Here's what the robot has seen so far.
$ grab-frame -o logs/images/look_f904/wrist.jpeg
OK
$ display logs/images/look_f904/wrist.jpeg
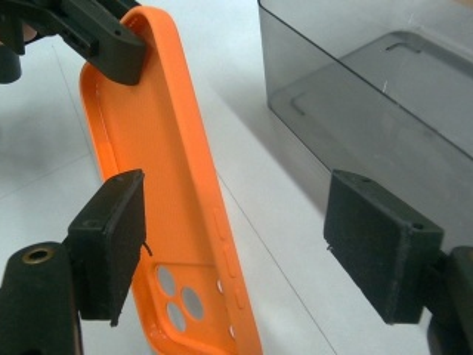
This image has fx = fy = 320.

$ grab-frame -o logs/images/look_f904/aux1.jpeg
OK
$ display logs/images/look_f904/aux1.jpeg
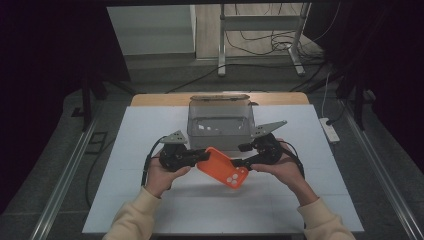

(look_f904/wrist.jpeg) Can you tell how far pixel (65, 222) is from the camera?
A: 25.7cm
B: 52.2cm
A
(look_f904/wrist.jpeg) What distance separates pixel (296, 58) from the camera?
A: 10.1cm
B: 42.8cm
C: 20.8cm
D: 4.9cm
C
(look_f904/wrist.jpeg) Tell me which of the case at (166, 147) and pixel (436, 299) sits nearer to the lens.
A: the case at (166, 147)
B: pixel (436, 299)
B
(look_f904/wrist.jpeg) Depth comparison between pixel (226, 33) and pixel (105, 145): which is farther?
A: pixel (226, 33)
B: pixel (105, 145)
A
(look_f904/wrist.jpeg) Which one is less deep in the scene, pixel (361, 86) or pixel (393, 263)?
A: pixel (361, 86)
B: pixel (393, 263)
B
